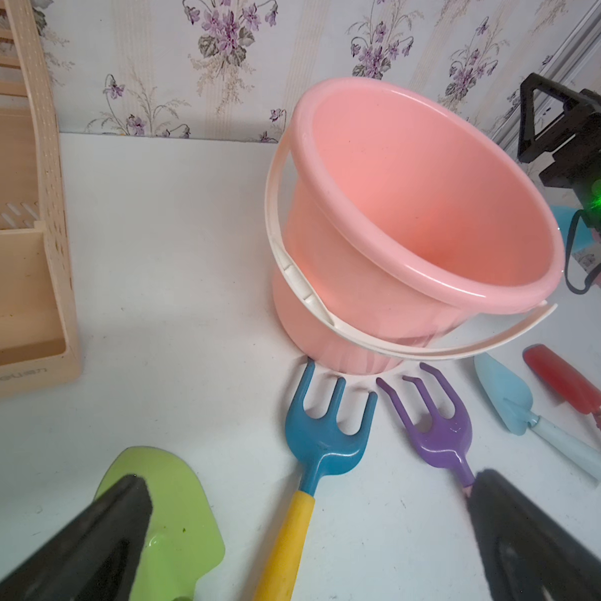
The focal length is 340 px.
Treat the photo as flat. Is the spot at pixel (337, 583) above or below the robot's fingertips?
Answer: The spot at pixel (337, 583) appears below the robot's fingertips in the photo.
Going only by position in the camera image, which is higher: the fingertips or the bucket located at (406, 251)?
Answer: The bucket located at (406, 251) is higher in the camera image.
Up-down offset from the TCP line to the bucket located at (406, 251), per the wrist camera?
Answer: Target offset 2.7 centimetres up.
